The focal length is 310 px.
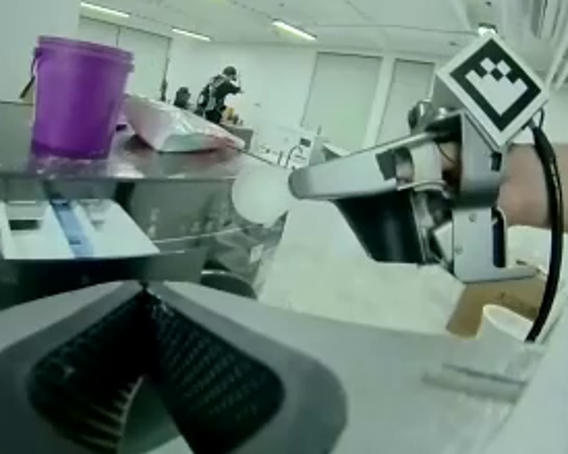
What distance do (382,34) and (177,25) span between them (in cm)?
361.5

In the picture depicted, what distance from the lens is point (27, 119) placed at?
0.44 meters

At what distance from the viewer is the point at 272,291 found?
246.8cm

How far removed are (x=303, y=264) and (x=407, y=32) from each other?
3.81 m

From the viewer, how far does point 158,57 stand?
512.5cm

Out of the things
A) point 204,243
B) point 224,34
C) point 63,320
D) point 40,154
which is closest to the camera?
point 63,320

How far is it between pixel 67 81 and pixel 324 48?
22.050ft

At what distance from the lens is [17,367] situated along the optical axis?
5.3 cm

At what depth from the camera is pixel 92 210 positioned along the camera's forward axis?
0.35 meters

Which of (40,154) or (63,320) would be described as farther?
(40,154)

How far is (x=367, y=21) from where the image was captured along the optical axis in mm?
4342

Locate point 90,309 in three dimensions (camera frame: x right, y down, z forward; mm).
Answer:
(-54, 28, 84)

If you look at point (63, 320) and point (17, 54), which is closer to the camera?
point (63, 320)

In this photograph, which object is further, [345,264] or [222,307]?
[345,264]

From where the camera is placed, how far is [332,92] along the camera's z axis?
20.469 ft

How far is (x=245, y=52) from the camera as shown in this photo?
615.0 cm

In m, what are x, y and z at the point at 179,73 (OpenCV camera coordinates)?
(-1.962, -3.099, 5.654)

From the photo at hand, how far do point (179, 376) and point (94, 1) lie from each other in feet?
18.81

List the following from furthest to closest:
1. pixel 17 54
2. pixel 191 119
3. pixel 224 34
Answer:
pixel 224 34 → pixel 17 54 → pixel 191 119

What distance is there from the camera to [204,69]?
5.91 metres

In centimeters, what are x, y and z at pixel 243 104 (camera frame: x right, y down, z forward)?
(-75.3, -261.6, 657.7)

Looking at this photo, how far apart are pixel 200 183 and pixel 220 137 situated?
0.24 m

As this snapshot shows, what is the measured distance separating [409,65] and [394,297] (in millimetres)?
4587
